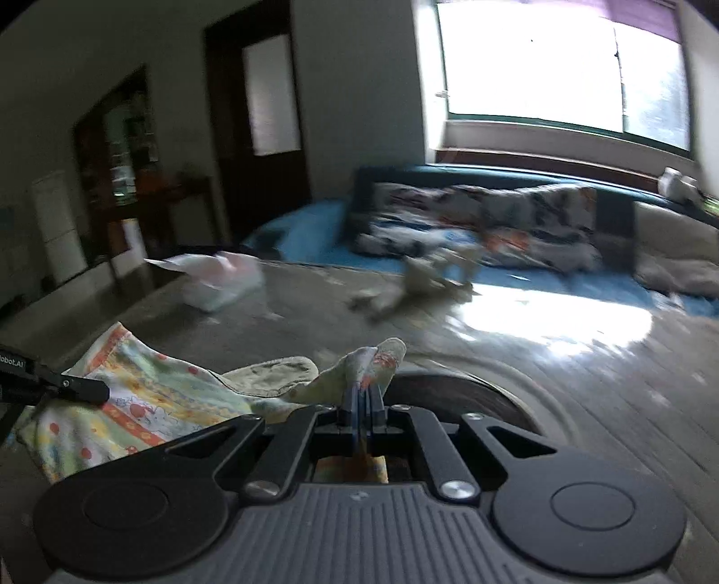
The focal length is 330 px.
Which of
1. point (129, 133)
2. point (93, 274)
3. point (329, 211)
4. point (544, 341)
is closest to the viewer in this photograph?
point (544, 341)

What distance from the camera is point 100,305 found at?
2330mm

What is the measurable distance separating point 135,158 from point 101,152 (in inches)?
36.70

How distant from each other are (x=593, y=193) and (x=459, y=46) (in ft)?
5.094

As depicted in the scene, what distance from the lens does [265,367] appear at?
0.358 m

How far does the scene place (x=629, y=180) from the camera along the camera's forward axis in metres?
1.408

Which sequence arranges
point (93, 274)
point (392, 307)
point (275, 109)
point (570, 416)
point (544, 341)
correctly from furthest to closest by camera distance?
point (93, 274) → point (275, 109) → point (392, 307) → point (544, 341) → point (570, 416)

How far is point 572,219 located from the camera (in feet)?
4.330

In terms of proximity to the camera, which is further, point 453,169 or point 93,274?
point 93,274

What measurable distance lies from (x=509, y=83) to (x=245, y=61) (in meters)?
2.088

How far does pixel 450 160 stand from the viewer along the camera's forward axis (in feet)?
5.906

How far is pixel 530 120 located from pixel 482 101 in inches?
15.14

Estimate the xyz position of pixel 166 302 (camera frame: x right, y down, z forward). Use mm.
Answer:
(-369, -17, 561)

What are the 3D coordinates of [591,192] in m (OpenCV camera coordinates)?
(1.141, -0.582, 1.272)

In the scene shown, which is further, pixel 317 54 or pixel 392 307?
pixel 317 54

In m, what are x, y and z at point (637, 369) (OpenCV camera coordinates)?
(0.335, 0.071, 0.292)

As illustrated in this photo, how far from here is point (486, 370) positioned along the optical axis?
34.1 cm

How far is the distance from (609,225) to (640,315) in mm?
1307

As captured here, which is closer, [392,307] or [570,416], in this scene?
[570,416]

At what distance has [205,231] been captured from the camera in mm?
2643

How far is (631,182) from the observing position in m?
1.403

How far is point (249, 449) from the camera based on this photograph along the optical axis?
0.076 metres

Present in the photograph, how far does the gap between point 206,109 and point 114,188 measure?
2.215m
